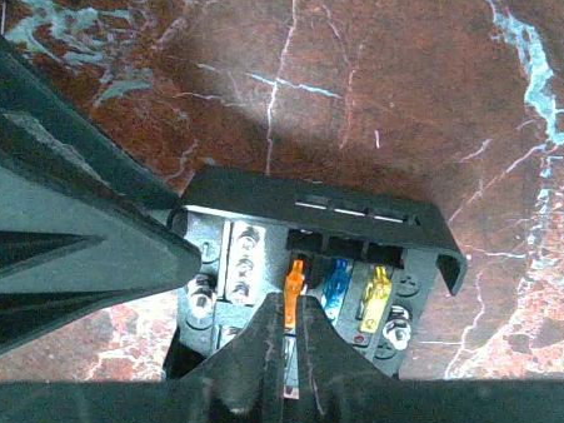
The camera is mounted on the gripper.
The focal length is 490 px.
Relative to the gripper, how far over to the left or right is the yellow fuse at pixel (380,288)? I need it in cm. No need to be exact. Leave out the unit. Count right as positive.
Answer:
3
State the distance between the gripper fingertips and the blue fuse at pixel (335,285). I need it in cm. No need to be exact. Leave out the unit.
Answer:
2
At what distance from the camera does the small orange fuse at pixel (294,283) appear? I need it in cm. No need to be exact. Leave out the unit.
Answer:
15
